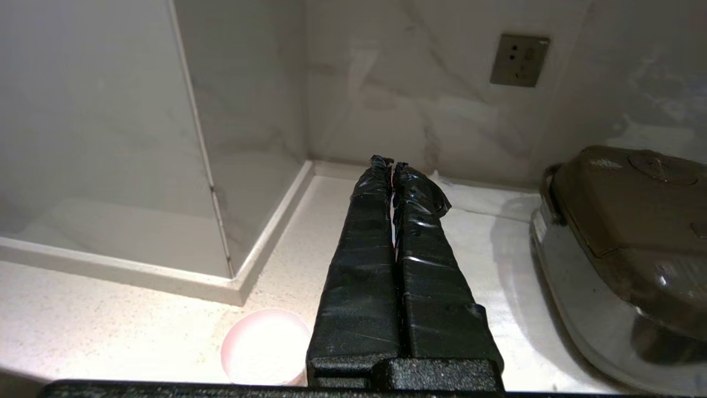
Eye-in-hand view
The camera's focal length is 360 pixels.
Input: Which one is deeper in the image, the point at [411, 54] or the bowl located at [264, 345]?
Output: It's the point at [411, 54].
